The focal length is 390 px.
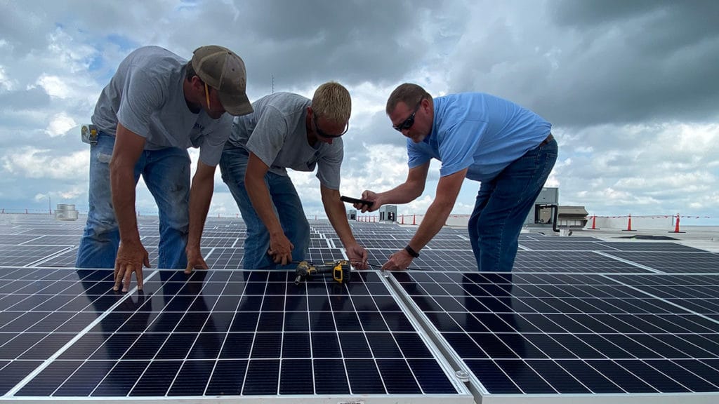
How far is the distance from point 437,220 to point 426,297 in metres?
0.96

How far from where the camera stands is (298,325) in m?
2.25

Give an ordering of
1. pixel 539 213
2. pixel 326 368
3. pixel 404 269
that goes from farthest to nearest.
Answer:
1. pixel 539 213
2. pixel 404 269
3. pixel 326 368

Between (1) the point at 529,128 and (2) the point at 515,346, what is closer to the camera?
(2) the point at 515,346

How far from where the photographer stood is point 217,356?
186 centimetres

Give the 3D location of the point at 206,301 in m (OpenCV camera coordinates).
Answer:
(-1.02, 0.67, 2.63)

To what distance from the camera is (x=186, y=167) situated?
429cm

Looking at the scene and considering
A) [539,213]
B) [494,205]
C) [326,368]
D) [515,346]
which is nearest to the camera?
[326,368]

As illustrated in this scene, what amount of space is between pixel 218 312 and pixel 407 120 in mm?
2386

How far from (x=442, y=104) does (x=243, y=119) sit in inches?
85.8

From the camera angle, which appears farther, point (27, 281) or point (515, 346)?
point (27, 281)

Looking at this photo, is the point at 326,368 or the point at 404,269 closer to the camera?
the point at 326,368

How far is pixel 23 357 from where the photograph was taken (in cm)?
186

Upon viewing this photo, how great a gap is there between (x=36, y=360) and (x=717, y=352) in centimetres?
346

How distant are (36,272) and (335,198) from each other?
9.30 feet

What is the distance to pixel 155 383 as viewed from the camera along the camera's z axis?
1645 mm

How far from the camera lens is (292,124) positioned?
3.88 metres

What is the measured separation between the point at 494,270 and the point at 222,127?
3286 millimetres

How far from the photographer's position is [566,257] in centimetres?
625

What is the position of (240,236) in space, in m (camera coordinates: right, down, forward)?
(-2.77, 0.79, 9.17)

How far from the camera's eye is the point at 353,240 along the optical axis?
412 centimetres

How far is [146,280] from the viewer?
3043 mm

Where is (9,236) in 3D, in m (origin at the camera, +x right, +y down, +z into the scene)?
(-7.72, 0.77, 8.69)
